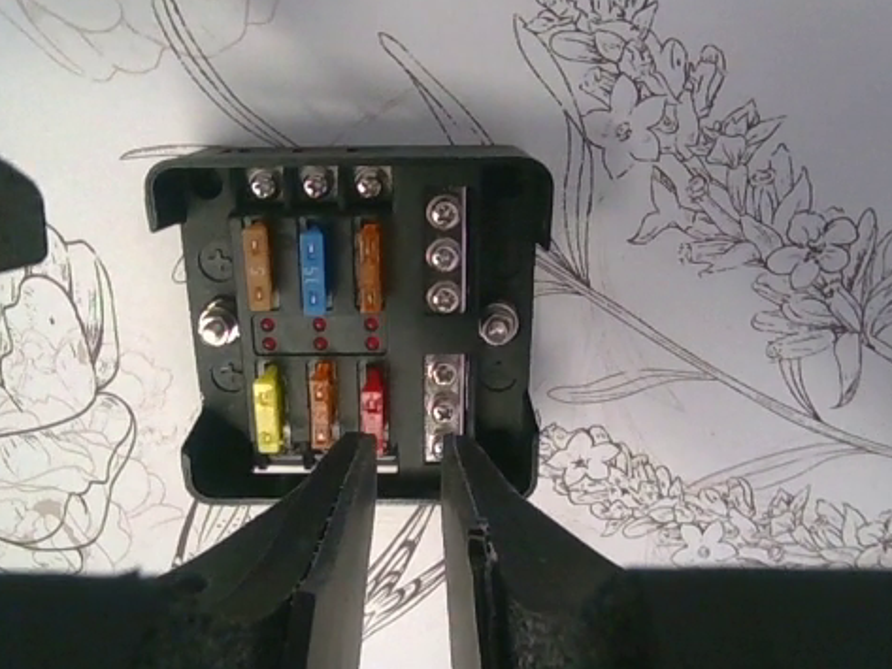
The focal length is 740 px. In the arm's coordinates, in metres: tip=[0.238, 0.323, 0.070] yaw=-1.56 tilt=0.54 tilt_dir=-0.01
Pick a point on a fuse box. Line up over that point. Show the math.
Fuse box: pixel (347, 328)
Going straight down, the gripper lands at: (395, 385)
Gap right in the picture ≈ -0.011 m
Gap up in the picture ≈ 0.015 m
Picture right, in the arm's axes = (cos(yaw), sin(yaw)) = (cos(-1.56), sin(-1.56)) = (0.011, -1.000)
Picture up, in the arm's axes = (-sin(yaw), cos(yaw)) = (1.000, 0.011)
Move = gap right * picture right + gap up * picture up = -0.011 * (0.011, -1.000) + 0.015 * (1.000, 0.011) = (0.015, 0.011) m
Target = tip + move = (0.238, 0.323) + (0.015, 0.011) = (0.253, 0.334) m
Length of the move = sqrt(0.015^2 + 0.011^2) = 0.019 m
Already lined up (within 0.02 m)? 0.019 < 0.02, so yes
